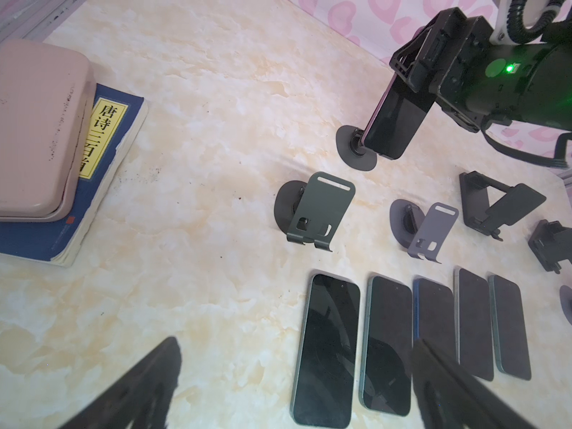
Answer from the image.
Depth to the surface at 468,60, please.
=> 22.1 centimetres.
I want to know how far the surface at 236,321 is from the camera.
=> 25.9 centimetres.
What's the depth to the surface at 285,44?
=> 43.0 centimetres.
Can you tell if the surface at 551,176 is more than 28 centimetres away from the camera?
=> Yep.
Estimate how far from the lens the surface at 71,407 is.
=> 19.9 centimetres.
